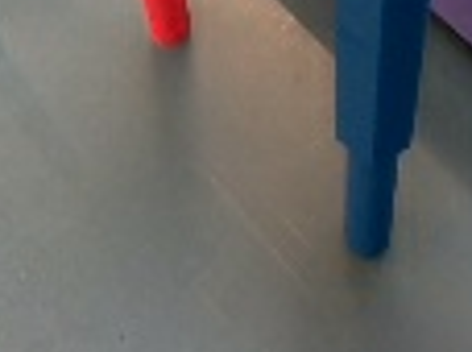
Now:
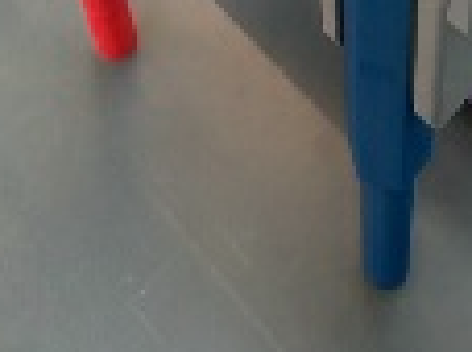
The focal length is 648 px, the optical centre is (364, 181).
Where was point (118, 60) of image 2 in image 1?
[172, 45]
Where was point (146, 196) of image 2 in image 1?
[206, 180]
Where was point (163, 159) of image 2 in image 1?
[221, 144]
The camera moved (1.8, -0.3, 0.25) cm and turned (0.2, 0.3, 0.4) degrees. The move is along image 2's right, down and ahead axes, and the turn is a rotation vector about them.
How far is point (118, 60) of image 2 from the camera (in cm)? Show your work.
In image 1: (172, 45)
Lens distortion: small, but non-square pixels can throw off triangulation
Depth ≈ 23.7 cm
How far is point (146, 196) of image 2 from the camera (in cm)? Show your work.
In image 1: (206, 180)
Lens distortion: small
Without the rotation = (206, 180) rotated by (-0.2, -0.3, -0.4) degrees = (202, 183)
Parallax in x = 202 - 146 = 56 px
Pixels from centre = 202 - 364 = -162 px
Depth = (focal length × move right - pixels from centre × move ahead) / parallax = (648 × 1.8 - (-162) × 0.25) / 56 = (1166.4 - (-40.5)) / 56 = 1206.9 / 56 = 21.6 cm
